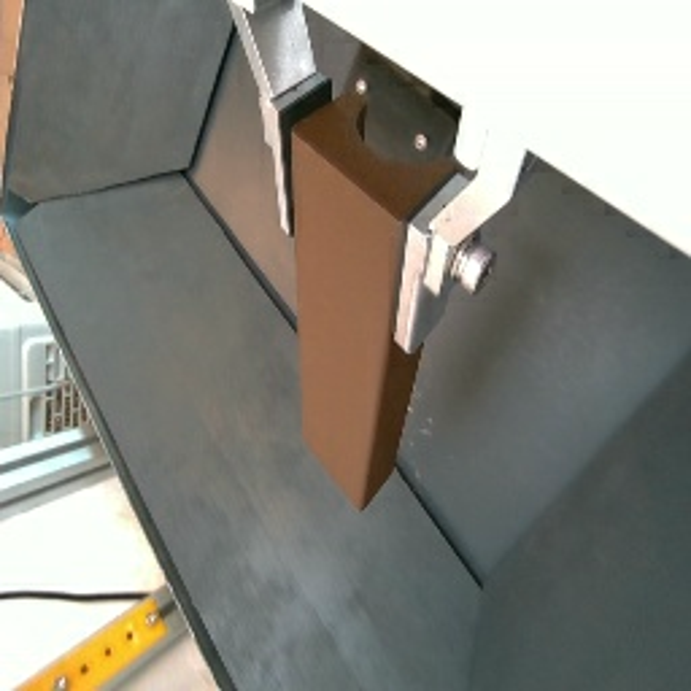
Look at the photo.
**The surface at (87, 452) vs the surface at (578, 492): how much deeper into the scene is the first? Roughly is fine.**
~16 cm

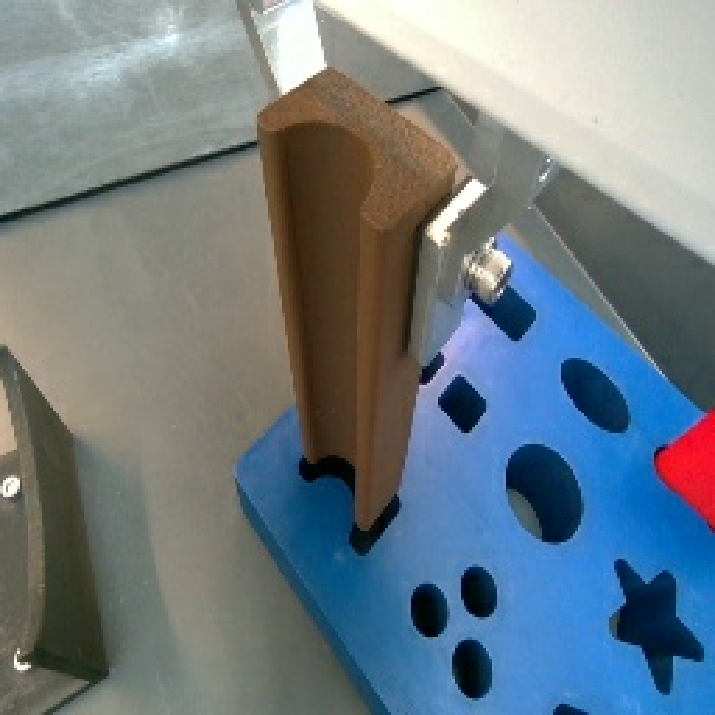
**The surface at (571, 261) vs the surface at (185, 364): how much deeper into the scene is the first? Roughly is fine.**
~7 cm

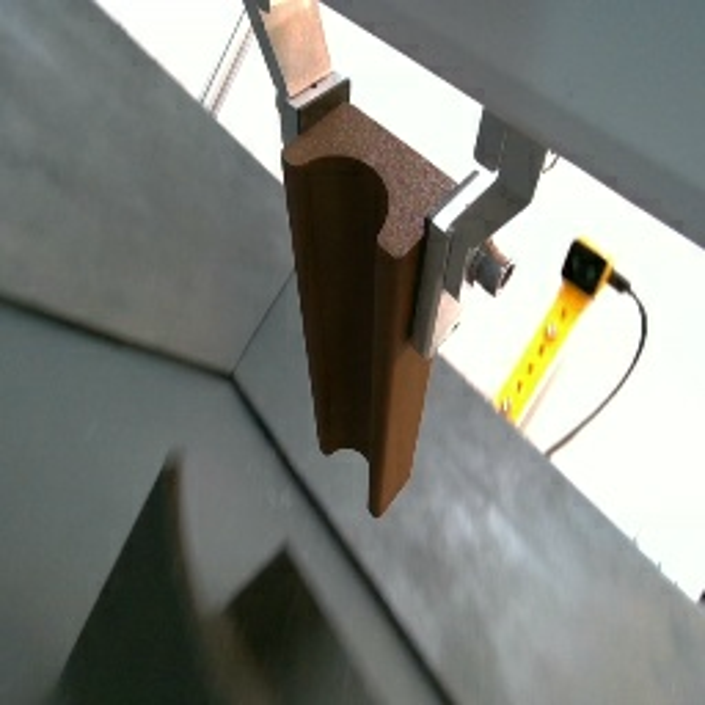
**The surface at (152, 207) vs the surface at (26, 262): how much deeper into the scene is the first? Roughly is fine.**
~9 cm

